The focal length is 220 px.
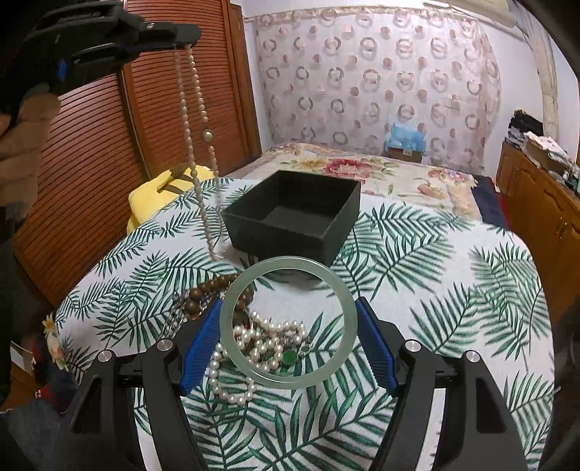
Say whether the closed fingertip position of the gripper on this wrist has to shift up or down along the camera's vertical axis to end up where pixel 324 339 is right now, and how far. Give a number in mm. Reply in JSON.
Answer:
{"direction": "down", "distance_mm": 46}

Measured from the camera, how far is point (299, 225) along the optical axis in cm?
30.6

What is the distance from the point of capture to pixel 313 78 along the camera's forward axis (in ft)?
5.43

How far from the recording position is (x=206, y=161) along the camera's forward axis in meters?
1.09

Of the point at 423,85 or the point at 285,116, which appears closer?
the point at 423,85

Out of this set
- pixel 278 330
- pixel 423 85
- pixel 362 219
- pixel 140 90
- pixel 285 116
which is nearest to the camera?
pixel 278 330

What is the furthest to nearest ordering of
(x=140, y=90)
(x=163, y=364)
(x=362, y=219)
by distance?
(x=140, y=90)
(x=362, y=219)
(x=163, y=364)

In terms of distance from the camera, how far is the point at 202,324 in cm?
9.0

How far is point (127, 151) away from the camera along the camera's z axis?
2.283ft

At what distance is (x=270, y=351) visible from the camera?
17.2 cm

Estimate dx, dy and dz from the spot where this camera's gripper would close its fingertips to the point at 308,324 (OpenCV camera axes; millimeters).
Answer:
(17, 36, 64)

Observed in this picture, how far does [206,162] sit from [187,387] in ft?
3.97

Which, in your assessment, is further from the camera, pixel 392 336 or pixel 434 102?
pixel 434 102

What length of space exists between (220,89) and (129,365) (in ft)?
4.47

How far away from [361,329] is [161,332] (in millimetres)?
195

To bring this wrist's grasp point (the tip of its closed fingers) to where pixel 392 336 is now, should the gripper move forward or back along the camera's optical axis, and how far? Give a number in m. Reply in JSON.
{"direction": "back", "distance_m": 0.050}

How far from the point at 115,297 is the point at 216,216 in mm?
211

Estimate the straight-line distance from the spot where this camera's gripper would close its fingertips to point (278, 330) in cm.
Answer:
6.4

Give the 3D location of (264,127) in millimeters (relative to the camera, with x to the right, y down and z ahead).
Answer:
(-260, -1266, 2176)

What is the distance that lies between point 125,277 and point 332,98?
6.971 feet

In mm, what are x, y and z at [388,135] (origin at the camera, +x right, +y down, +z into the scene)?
(914, -1001, 1730)

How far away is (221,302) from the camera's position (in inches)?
4.40

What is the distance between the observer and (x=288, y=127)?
210.1cm

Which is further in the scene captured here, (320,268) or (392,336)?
(320,268)

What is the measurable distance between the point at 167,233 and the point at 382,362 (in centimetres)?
37.1

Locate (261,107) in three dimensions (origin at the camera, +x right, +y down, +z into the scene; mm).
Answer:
(-288, -1442, 2031)

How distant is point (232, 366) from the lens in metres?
0.17
